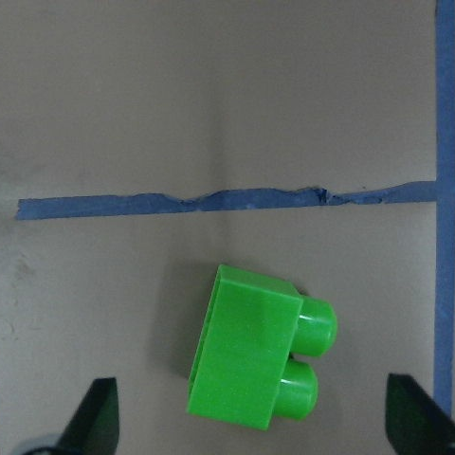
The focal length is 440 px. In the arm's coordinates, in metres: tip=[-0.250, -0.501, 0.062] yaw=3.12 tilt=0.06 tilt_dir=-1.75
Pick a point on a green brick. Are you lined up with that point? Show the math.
Green brick: at (257, 355)
Spot straight below the gripper: (244, 357)
Gap right in the picture ≈ 0.006 m
Gap up in the picture ≈ 0.000 m
Picture right, in the arm's axes = (cos(yaw), sin(yaw)) = (cos(3.12), sin(3.12)) = (-1.000, 0.022)
Picture up, in the arm's axes = (-sin(yaw), cos(yaw)) = (-0.022, -1.000)
Move = gap right * picture right + gap up * picture up = 0.006 * (-1.000, 0.022) + 0.000 * (-0.022, -1.000) = (-0.006, 0.000) m
New position = tip + move = (-0.250, -0.501) + (-0.006, 0.000) = (-0.256, -0.501) m
Distance to move = sqrt((-0.006)^2 + 0.000^2) = 0.006 m
Lined up (within 0.02 m)? 0.006 < 0.02, so yes
